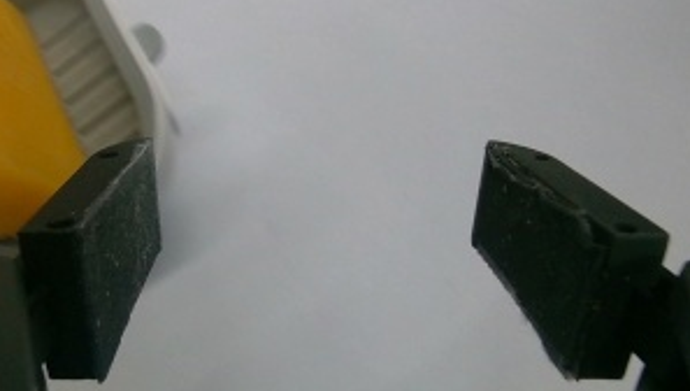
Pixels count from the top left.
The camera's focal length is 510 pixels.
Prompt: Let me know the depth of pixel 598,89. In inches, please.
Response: 12.5 inches or so.

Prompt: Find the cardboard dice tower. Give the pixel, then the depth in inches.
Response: I can't see the cardboard dice tower here.

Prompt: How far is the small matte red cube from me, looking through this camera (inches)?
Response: No small matte red cube in view, so I can't say.

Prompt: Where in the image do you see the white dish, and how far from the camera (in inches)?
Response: 108,47, 8.0 inches

